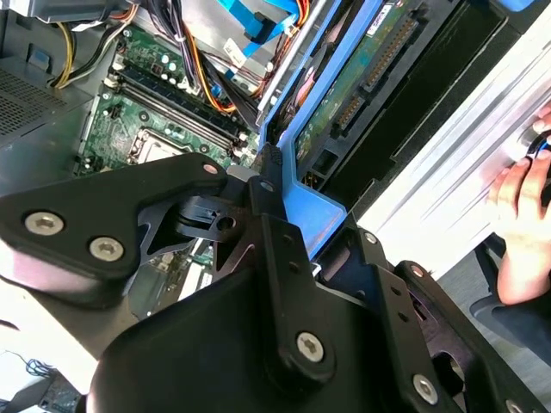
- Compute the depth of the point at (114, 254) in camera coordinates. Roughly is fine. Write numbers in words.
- Sixty-eight millimetres
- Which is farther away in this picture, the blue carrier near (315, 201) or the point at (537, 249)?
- The point at (537, 249)
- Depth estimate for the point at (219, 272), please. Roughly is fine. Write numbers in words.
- One hundred nine millimetres
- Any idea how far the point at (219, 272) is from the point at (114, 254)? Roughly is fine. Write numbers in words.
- Forty-five millimetres
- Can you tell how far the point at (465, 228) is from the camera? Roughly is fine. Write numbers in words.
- Four hundred sixty-seven millimetres
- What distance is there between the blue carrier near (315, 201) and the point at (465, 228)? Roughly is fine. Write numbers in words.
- Four hundred twenty-one millimetres
